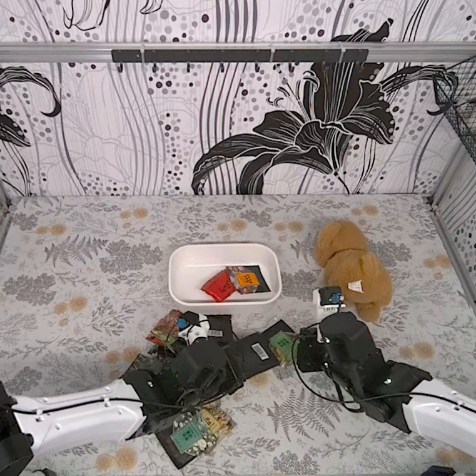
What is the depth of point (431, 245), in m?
1.139
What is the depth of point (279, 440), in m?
0.843
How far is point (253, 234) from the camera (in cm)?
116.5
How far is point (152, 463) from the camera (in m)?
0.818
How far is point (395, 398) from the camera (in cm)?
59.4
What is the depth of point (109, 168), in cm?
119.6
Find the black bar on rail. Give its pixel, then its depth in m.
(329, 56), 0.925 m
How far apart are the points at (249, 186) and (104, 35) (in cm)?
53.8
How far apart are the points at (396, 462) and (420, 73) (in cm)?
79.7
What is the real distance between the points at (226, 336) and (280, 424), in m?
0.198
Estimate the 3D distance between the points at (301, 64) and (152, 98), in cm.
33.7
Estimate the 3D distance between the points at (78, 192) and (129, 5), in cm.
53.2
